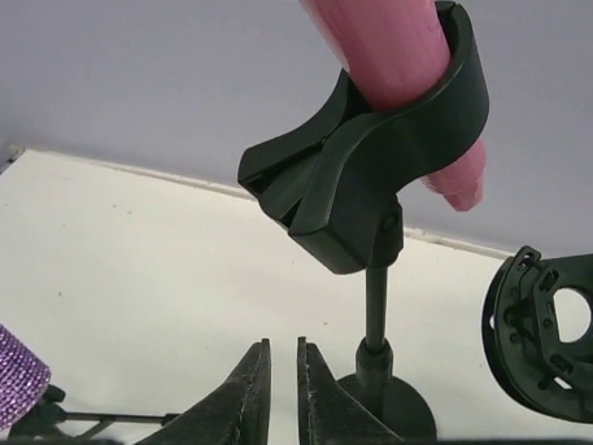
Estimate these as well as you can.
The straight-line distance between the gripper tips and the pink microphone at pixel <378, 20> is 3.9 inches.
